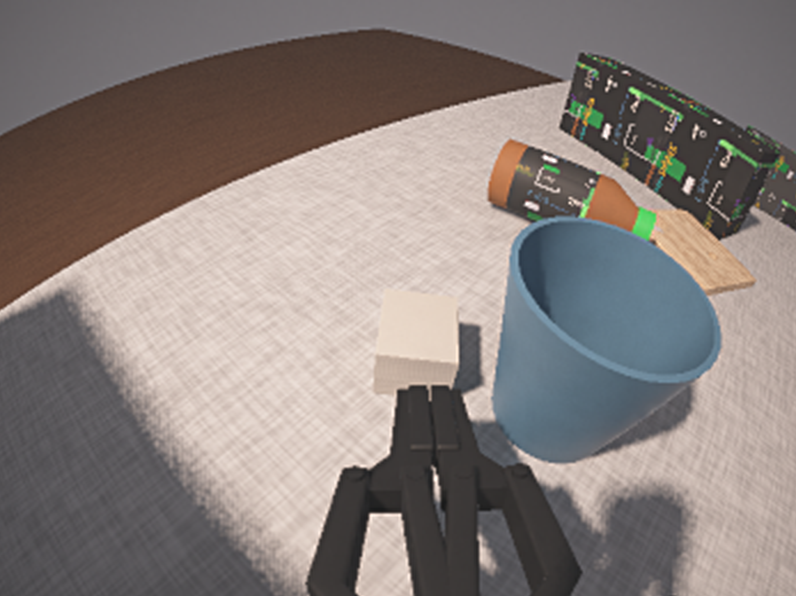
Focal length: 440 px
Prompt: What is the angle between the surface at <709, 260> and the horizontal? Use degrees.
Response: 0 deg

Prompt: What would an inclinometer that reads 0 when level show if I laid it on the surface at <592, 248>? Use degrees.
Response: 80 deg

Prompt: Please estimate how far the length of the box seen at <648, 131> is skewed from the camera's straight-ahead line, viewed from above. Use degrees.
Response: 33 deg

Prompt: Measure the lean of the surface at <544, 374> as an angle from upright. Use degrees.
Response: 10 deg

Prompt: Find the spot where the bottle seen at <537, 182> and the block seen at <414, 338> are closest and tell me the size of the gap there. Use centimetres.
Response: 12.4 centimeters

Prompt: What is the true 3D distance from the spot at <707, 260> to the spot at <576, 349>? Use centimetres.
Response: 27.3 centimeters

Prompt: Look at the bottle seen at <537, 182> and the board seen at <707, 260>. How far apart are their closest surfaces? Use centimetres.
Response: 2.4 centimeters

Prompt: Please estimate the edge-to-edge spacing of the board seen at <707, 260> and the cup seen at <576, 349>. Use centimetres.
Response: 13.9 centimeters

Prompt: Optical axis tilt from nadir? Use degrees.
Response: 47 deg

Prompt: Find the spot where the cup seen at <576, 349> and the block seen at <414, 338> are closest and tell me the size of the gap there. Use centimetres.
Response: 1.6 centimeters

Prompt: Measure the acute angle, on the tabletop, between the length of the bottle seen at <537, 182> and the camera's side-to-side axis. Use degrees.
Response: 30 deg

